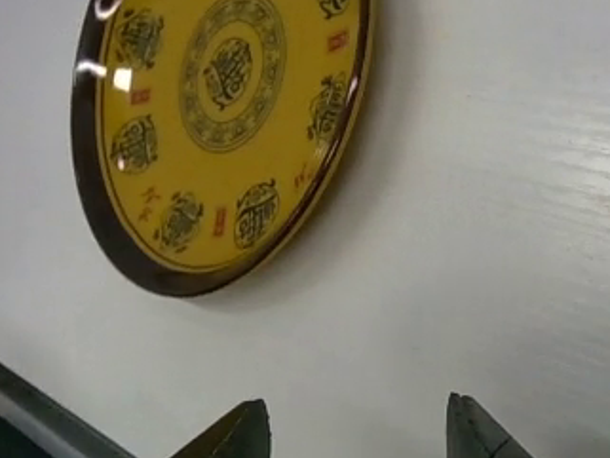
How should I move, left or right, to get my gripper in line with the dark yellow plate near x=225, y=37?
left
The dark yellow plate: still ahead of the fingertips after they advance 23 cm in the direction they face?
no
